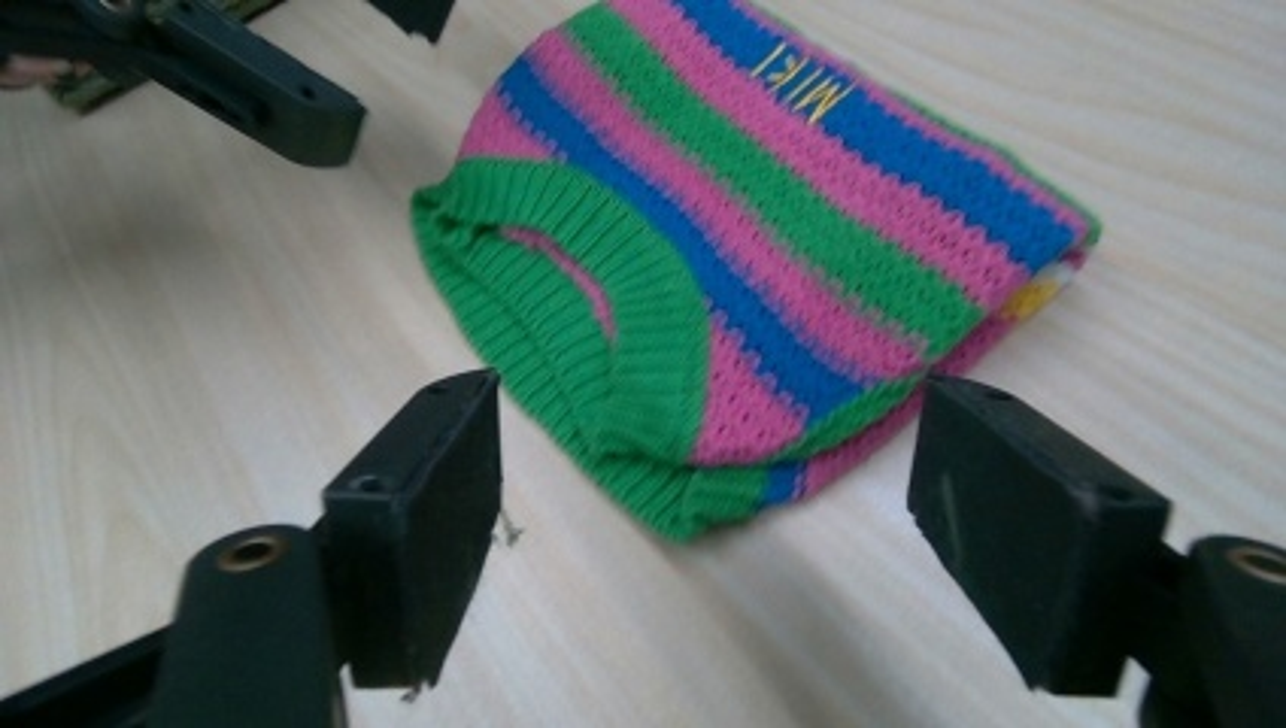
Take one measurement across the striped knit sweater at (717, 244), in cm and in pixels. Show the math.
Physical size ≈ 12.6 cm
Endpoints: (543, 419), (877, 85)
Apparent size = √((877 - 543)² + (419 - 85)²) = 472 px
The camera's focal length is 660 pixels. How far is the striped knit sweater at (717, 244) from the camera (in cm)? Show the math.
Depth = focal length × physical size / apparent size = 660 × 12.6 / 472 = 17.6 cm
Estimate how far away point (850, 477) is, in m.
0.155
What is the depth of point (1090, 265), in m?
0.168
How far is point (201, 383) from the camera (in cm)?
20.6
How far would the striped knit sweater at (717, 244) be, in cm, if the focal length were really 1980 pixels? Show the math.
Depth = focal length × physical size / apparent size = 1980 × 12.6 / 472 = 52.9 cm
